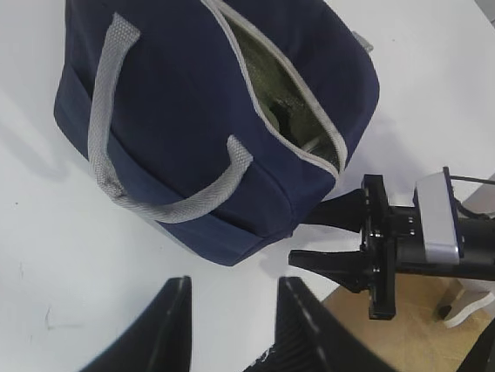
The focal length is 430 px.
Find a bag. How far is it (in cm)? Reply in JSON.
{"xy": [216, 115], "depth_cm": 27.4}
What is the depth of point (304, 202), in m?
0.299
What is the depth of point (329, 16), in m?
0.333
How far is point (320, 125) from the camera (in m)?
0.387
